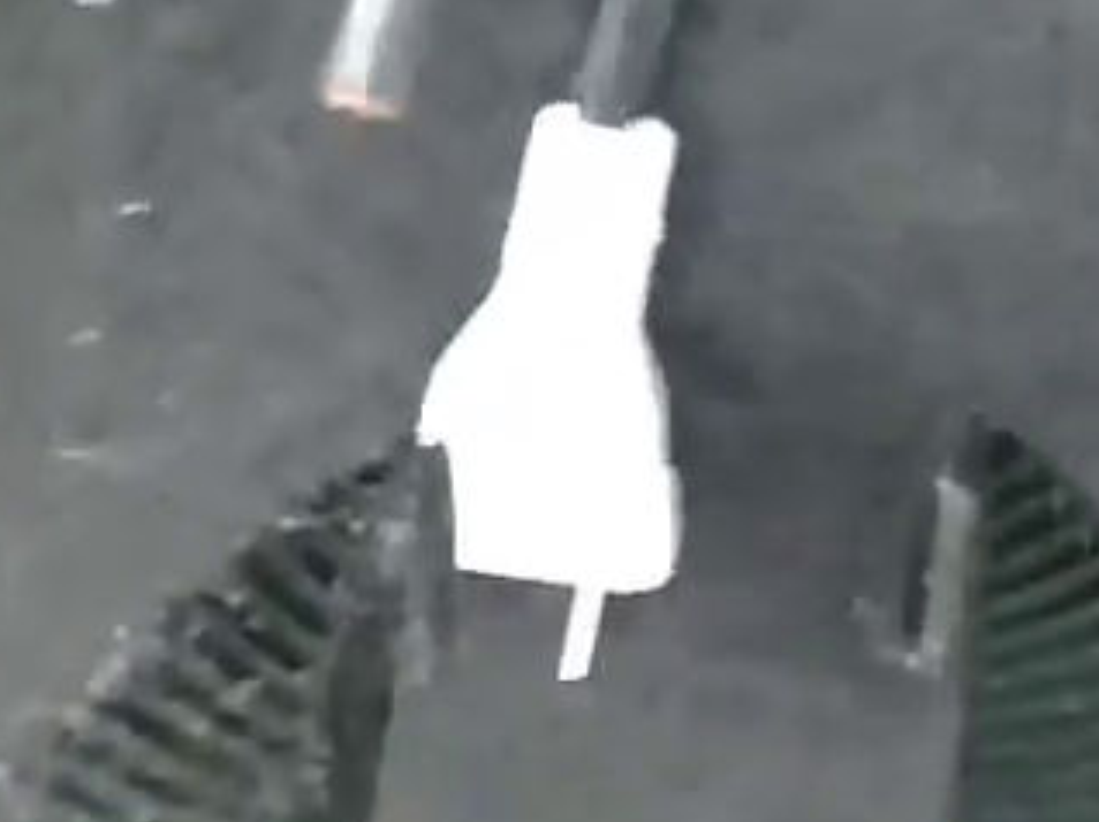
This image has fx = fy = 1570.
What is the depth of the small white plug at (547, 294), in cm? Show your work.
Real size ~ 3.8 cm
Edge pixels: (546, 109), (550, 582)
Size in the image = sqrt((550 - 546)**2 + (582 - 109)**2) = 473 px
Distance = focal length * real size / size in the image = 1570 * 3.8 / 473 = 12.6 cm
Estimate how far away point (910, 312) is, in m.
0.129
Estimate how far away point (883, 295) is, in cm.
12.8
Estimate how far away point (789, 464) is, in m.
0.137
